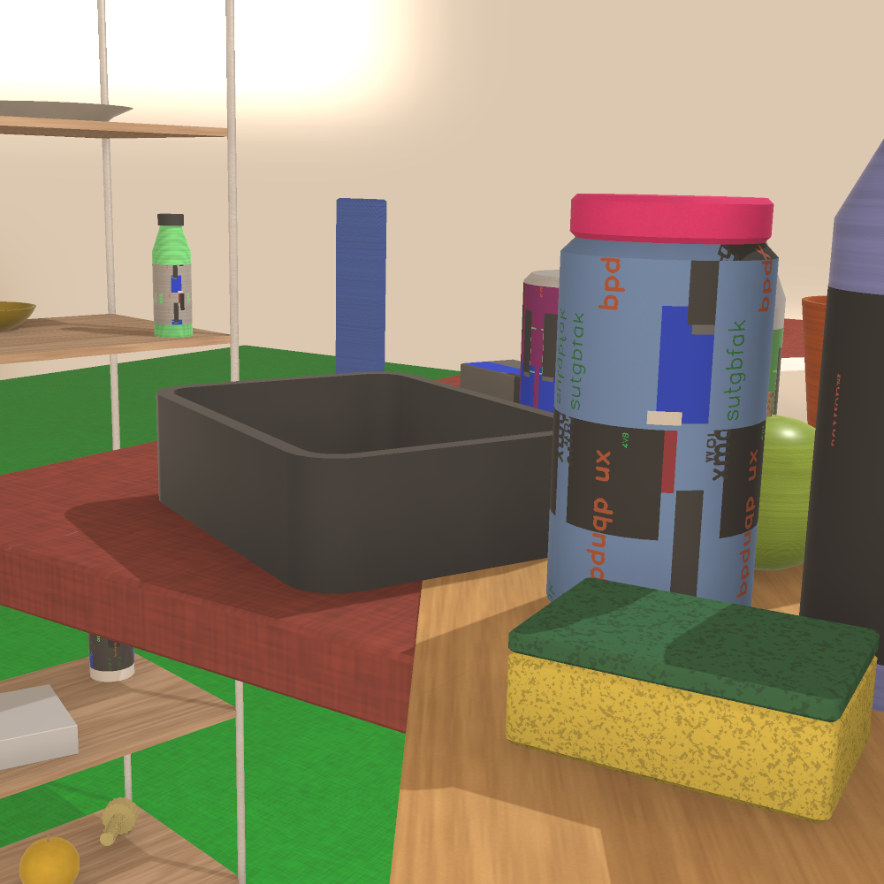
As seen in the photo, which lies farther from the camera: the jar at (661, 393) or the spot at (169, 731)?
spot at (169, 731)
How far do you reckon the jar at (661, 393) is from the spot at (785, 419), in m?
0.121
What distance separates the sponge at (696, 694) from the camera, in m?
0.319
What's the z-distance of the bin at (358, 495) from the camera, in m?
0.467
Estimate how far from the lens the spot at (833, 677) is. [m]
0.315
Give me the direct distance from the sponge at (696, 694) to the spot at (819, 736). [m]
0.032
Which sits closer to the camera, the spot at (405, 368) or the spot at (78, 826), in this frame?
spot at (78, 826)
What is the true 3D distance from the spot at (301, 437) to the bin at (358, 495), in m?
0.187
